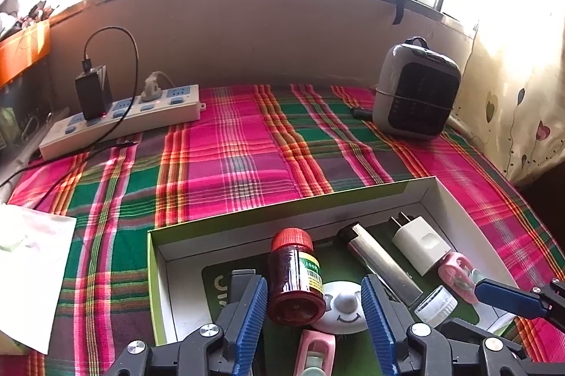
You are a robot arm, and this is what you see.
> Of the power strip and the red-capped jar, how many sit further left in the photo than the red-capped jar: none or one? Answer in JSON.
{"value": "one"}
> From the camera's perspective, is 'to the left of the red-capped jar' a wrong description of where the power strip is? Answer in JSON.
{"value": "no"}
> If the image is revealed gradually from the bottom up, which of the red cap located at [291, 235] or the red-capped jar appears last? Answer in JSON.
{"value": "the red cap"}
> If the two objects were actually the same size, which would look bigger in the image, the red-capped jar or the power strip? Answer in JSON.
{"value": "the red-capped jar"}
